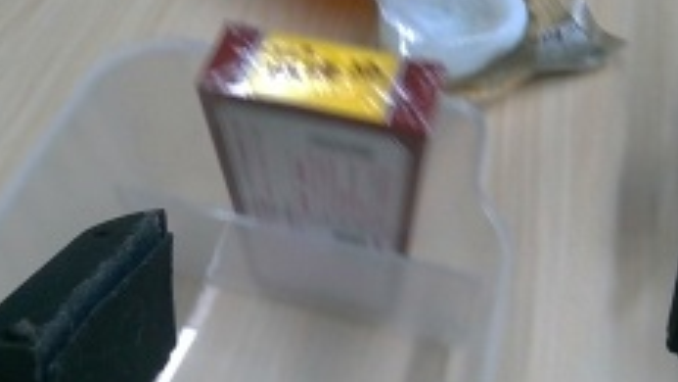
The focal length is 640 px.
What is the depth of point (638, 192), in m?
0.297
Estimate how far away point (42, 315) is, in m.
0.067
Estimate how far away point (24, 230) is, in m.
0.183
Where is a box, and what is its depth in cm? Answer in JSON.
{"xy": [318, 107], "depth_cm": 15.4}
